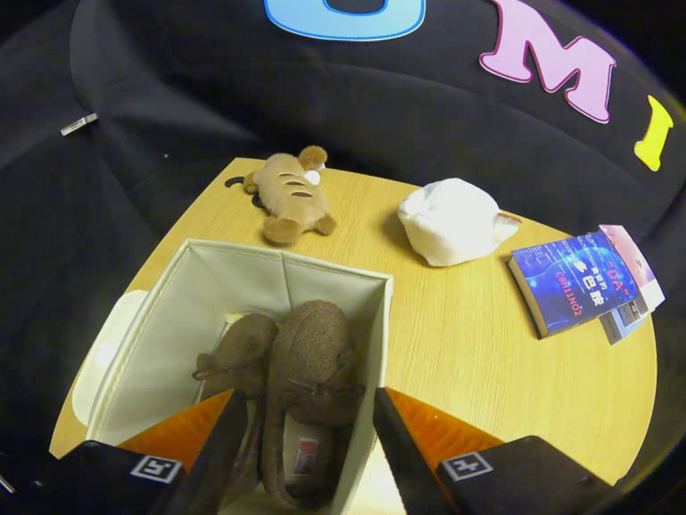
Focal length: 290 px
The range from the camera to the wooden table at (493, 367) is 13.8 inches.
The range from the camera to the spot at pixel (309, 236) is 19.2 inches.
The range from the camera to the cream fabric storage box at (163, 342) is 8.5 inches.
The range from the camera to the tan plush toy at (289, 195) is 18.2 inches.
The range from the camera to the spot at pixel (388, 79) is 18.4 inches.
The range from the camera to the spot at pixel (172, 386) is 8.8 inches.
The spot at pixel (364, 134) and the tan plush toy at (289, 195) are 10.4 inches apart.
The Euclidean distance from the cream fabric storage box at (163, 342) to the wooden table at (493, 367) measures 16.2 inches.
